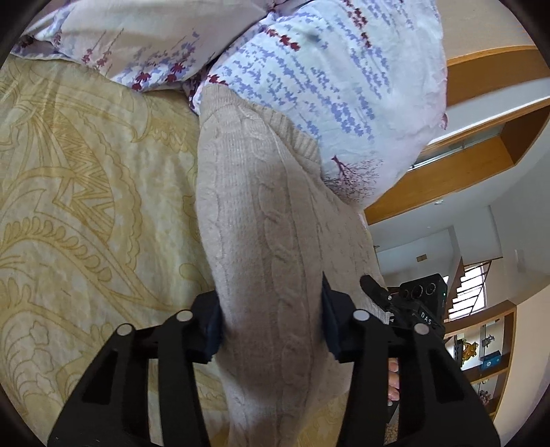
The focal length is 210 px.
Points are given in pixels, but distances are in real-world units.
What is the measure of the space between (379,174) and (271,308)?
276mm

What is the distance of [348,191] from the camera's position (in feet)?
0.967

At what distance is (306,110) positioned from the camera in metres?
0.170

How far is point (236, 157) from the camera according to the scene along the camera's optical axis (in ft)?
0.345

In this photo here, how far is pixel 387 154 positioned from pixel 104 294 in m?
0.325

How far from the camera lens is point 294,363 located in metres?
0.081

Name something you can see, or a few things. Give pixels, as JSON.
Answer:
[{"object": "yellow patterned bed cover", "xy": [86, 192]}, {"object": "beige cable-knit sweater", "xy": [261, 212]}]

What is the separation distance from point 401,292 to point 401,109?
27.4 centimetres

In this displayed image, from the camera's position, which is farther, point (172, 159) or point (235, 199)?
point (172, 159)

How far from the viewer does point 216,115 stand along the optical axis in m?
0.122

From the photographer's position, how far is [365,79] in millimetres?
161

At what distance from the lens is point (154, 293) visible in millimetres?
94

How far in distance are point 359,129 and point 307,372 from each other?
22.7 centimetres

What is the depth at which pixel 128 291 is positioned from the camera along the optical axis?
0.273 ft

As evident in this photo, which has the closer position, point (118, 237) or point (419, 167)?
point (118, 237)

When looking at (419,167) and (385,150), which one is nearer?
(385,150)

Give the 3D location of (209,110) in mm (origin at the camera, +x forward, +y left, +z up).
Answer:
(127, 45, 79)

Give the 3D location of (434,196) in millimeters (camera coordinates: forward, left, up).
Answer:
(1265, -1227, 215)
